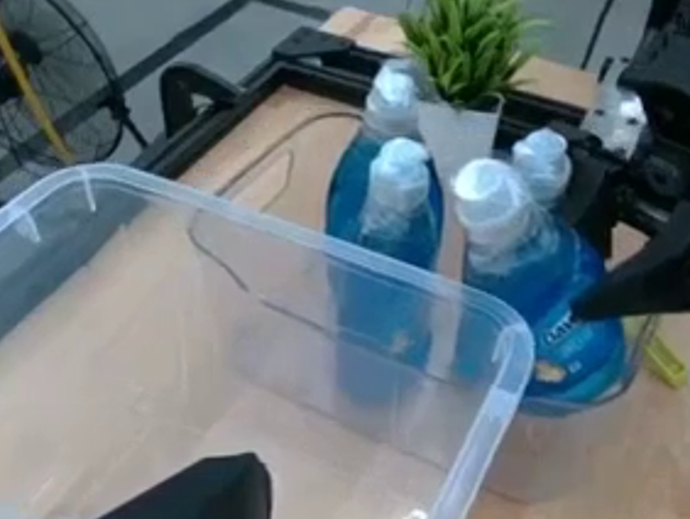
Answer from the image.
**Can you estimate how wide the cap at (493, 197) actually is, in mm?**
The cap at (493, 197) is roughly 36 mm across.

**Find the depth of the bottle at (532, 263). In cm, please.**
From where the picture was taken, the bottle at (532, 263) is about 39.4 cm away.

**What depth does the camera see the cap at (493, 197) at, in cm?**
The camera sees the cap at (493, 197) at a depth of 36.8 cm.

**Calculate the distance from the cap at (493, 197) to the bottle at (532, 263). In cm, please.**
Straight-line distance, the cap at (493, 197) to the bottle at (532, 263): 4.5 cm.

